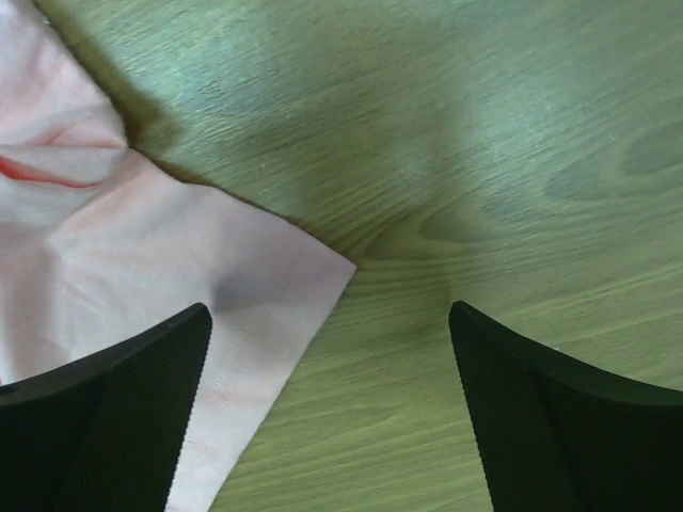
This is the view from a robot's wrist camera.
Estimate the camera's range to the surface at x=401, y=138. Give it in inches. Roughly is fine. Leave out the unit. 5
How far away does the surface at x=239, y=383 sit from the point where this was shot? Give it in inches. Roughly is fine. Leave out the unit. 7
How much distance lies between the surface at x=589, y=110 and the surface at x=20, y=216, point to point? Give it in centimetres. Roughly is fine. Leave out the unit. 19
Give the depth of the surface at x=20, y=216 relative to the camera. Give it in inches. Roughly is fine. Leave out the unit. 6
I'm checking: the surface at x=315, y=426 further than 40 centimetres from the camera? No.
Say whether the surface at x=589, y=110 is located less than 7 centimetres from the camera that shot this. No.
